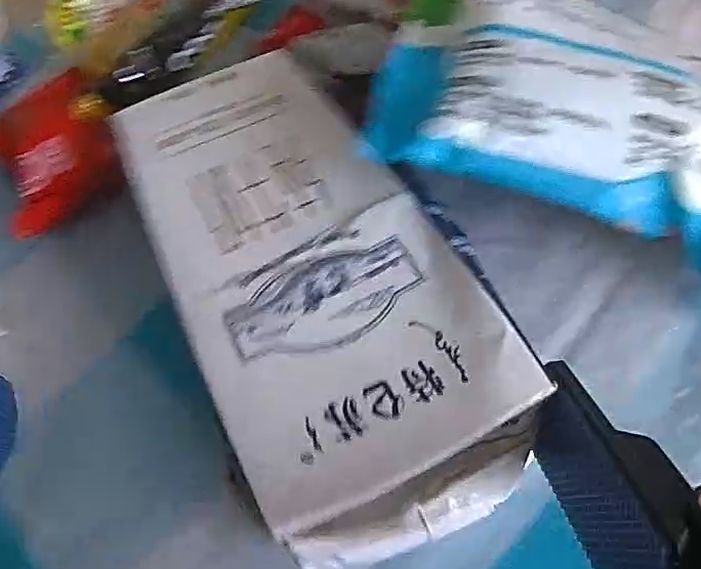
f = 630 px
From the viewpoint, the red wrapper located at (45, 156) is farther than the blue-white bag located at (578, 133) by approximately 6.9 cm.
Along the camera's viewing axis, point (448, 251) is 12.0 cm out.
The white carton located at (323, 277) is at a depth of 12.0 cm.
